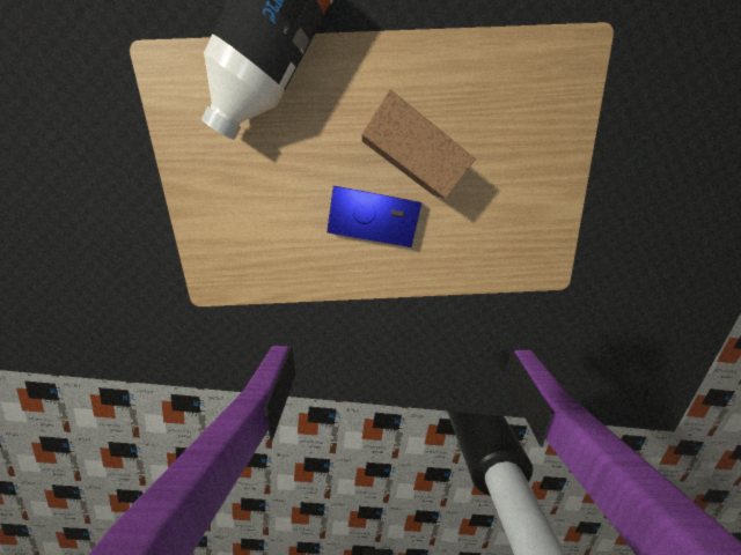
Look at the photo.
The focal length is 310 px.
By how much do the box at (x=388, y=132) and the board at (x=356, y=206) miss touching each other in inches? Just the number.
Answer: 0.5
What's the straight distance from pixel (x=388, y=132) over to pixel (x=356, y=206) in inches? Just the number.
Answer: 3.5
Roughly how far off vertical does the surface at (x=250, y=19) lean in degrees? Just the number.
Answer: 90
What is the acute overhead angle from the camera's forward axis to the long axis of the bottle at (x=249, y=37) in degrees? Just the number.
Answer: 39
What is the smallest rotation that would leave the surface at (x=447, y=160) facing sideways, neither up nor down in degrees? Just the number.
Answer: 90
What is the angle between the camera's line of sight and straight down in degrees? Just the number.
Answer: 18
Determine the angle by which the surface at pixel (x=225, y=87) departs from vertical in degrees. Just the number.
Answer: 57
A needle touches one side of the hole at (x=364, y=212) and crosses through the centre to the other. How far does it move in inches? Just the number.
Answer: 1.0
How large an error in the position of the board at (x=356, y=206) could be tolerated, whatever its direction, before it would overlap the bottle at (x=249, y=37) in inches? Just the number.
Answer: 3.4
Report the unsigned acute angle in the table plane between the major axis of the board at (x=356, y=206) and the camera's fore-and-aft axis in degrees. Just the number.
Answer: 76
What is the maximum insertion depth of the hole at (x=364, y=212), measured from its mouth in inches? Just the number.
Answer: 0.4
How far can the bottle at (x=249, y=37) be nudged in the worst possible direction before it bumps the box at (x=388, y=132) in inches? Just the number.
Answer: 3.1
